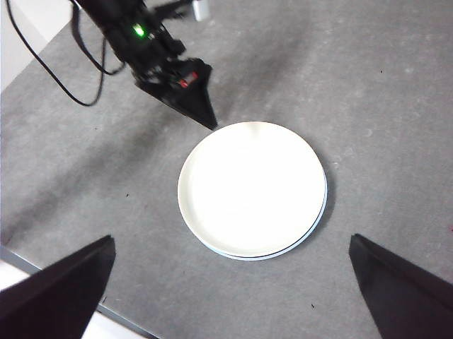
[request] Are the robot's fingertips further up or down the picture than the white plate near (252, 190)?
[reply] In the picture, the robot's fingertips appear further down.
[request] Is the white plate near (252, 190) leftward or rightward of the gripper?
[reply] Hmm, right.
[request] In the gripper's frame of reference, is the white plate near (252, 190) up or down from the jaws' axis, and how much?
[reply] It's 5.0 in down in the gripper's frame.
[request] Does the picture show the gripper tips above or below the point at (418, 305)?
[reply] The gripper tips appear above the point at (418, 305) in the picture.
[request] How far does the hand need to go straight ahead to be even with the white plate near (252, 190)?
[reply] Around 12.5 in to go.
